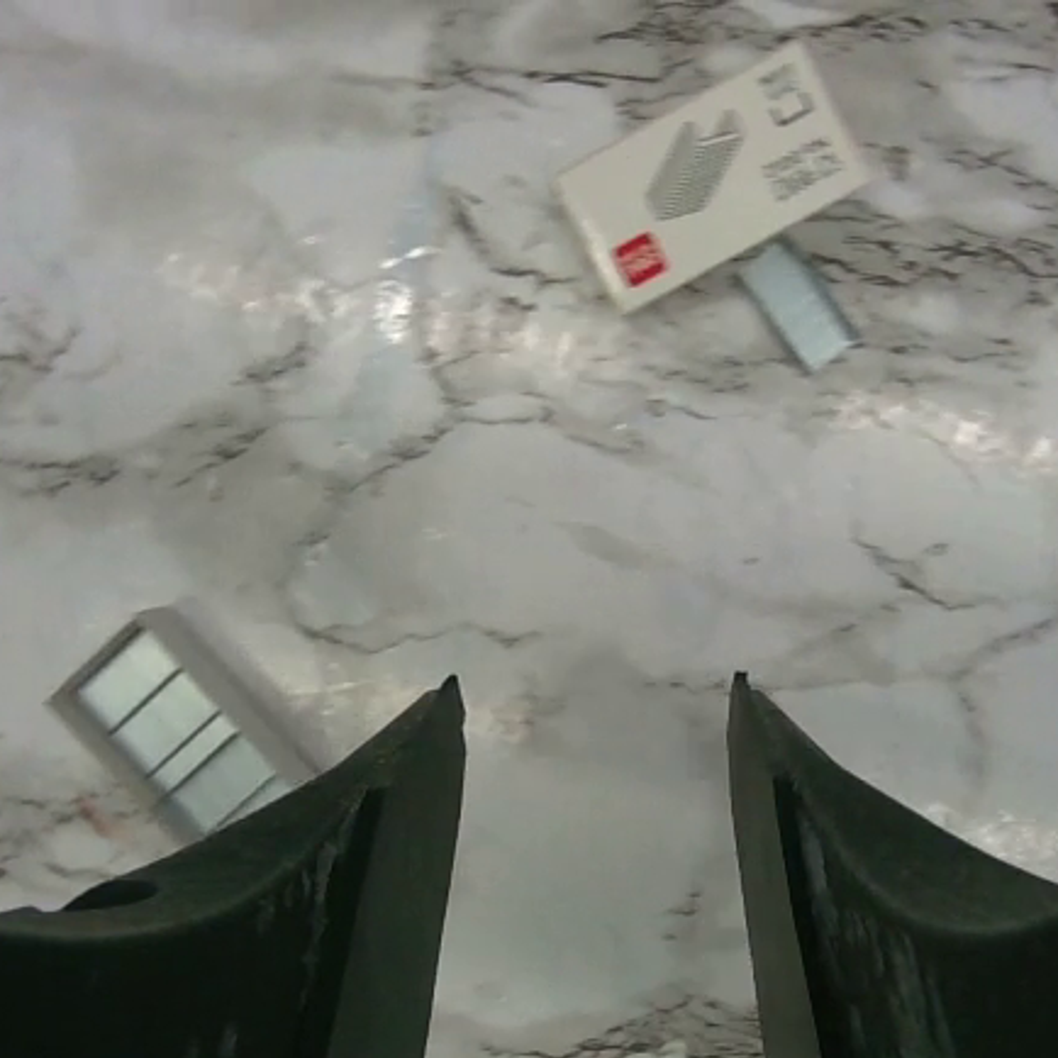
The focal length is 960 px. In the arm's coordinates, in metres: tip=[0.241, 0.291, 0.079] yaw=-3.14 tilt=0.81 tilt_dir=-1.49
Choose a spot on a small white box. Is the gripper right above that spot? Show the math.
Small white box: pixel (759, 152)
Going straight down, the gripper lands at: (628, 662)
Gap right in the picture ≈ 0.028 m
Gap up in the picture ≈ 0.102 m
Picture right, in the arm's axes = (cos(yaw), sin(yaw)) = (cos(-3.14), sin(-3.14)) = (-1.000, -0.002)
Picture up, in the arm's axes = (-sin(yaw), cos(yaw)) = (0.002, -1.000)
Move = gap right × picture right + gap up × picture up = 0.028 × (-1.000, -0.002) + 0.102 × (0.002, -1.000) = (-0.028, -0.102) m
Goal = tip + move = (0.241, 0.291) + (-0.028, -0.102) = (0.213, 0.189) m
Length of the move = √((-0.028)² + (-0.102)²) = 0.106 m
Lined up (within 0.02 m)? 0.106 ≥ 0.02, so no
